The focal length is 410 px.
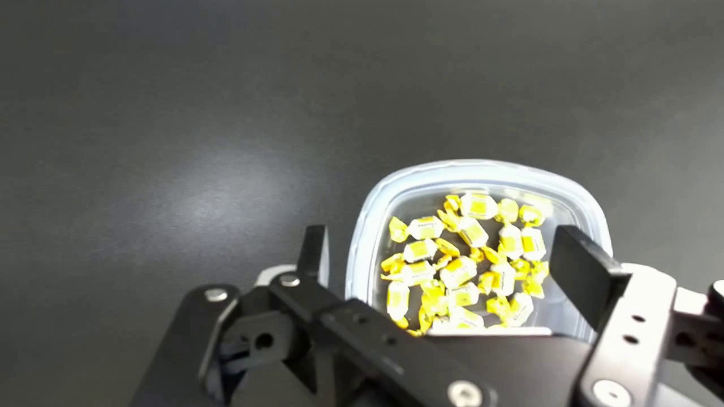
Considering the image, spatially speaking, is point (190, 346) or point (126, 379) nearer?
point (190, 346)

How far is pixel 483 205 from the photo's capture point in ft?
1.081

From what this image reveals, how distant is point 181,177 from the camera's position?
0.341 metres

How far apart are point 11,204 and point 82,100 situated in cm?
10.4

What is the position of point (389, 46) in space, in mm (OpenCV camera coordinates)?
(21, -130, 339)

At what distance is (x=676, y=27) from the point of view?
337 mm

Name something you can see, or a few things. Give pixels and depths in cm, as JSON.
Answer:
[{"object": "lunch box", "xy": [469, 170], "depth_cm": 28.6}]

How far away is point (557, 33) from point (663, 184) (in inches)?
5.94

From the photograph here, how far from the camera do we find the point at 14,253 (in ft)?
1.121

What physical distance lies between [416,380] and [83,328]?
0.368 m

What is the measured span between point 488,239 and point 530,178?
72 mm

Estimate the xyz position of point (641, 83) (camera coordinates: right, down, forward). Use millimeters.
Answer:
(226, -99, 338)

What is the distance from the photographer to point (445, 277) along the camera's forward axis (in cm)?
33.8

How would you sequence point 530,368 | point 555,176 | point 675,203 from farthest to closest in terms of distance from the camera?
point 675,203 > point 555,176 > point 530,368

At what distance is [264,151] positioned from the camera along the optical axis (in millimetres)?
340

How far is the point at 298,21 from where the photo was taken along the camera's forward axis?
1.113ft

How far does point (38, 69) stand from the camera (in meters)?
0.341
